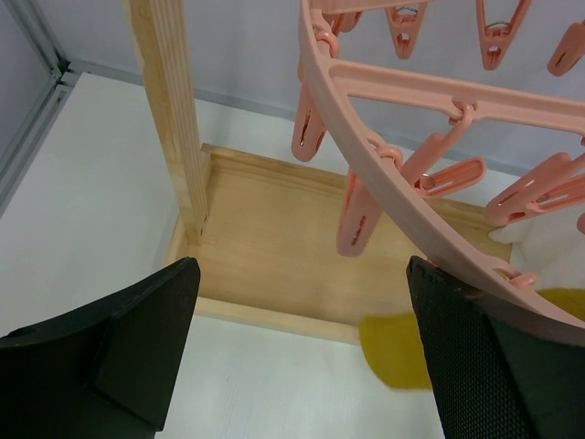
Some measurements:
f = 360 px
How far back from the lens is the spot at (404,123), in cm? No need to be exact. Answer in a sentence.
The distance between the lens and the spot at (404,123) is 64 centimeters.
Depth of the spot at (567,112) from the viewer, in cm? No need to be exact. Answer in a sentence.
The spot at (567,112) has a depth from the camera of 15 centimeters.
Taking depth into account, what's the distance between the spot at (404,123) and the spot at (457,292), in cm? No need to be exact. Answer in a sentence.
The real-world distance between the spot at (404,123) and the spot at (457,292) is approximately 59 centimeters.
In this picture, how far from the camera is the spot at (40,70), in cm? No need to be exact. Answer in a sentence.
The spot at (40,70) has a depth from the camera of 59 centimeters.
Which one is less deep in the scene, the spot at (340,193) or the spot at (246,410)? Answer in a sentence.
Of the two, the spot at (340,193) and the spot at (246,410), the one nearest the camera is the spot at (246,410).
What's the camera's distance to the spot at (457,292), in cm? No need to be exact. Answer in a sentence.
The depth of the spot at (457,292) is 10 centimeters.
